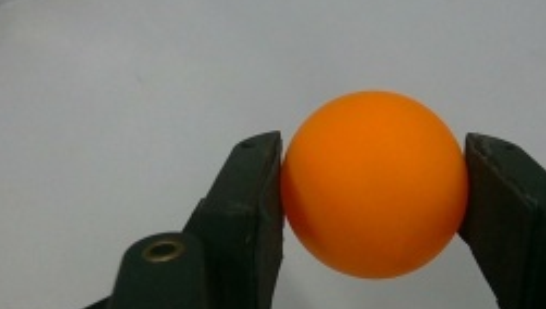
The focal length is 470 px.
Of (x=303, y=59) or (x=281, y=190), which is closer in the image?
(x=281, y=190)

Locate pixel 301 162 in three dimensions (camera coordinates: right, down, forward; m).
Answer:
(0.006, 0.001, 0.089)

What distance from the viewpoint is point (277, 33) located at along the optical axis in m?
0.23

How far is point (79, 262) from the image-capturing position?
18.5 cm

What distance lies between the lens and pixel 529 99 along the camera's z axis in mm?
210

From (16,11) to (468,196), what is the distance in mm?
237

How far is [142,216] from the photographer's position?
0.19 meters

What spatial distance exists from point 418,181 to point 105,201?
147mm

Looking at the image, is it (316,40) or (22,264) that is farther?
(316,40)

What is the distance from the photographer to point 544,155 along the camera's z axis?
7.70 inches

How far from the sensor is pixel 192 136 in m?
0.21

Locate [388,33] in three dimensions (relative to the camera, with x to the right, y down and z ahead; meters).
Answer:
(0.058, -0.061, 0.231)

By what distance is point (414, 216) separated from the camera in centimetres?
8.0

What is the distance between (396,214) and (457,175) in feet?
0.05

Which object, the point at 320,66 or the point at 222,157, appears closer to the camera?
the point at 222,157

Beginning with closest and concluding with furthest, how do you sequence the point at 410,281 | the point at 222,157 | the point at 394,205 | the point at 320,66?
the point at 394,205
the point at 410,281
the point at 222,157
the point at 320,66

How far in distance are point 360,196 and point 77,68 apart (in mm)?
185

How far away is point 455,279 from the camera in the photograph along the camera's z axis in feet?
0.57

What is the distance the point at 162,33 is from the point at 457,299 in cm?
17.8

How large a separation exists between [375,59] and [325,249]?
155 mm

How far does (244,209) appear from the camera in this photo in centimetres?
7.1

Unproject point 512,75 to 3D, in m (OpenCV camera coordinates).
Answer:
(0.117, -0.039, 0.217)

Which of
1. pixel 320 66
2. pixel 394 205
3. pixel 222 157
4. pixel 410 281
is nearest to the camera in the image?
pixel 394 205
